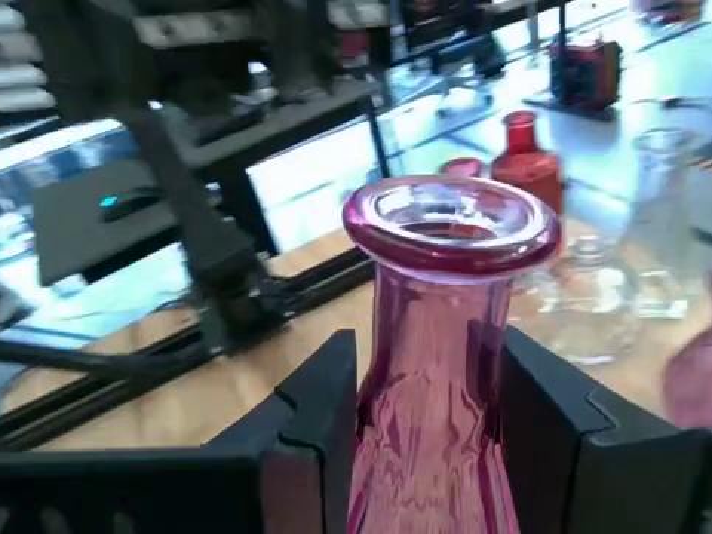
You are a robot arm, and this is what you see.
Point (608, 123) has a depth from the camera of 2832 millimetres.
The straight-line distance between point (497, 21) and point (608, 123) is 1029 millimetres.
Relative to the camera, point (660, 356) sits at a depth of 312 millimetres.
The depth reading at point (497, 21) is 2331 millimetres.
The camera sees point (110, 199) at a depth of 1026 millimetres.
